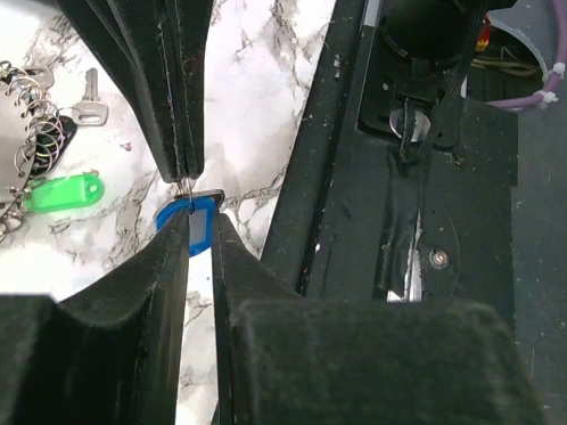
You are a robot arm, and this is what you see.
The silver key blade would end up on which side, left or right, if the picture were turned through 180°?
Right.
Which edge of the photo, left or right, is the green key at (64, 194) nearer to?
Left.
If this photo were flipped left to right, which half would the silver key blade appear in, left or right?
Right.
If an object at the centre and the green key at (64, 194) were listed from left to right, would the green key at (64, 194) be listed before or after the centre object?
Before.
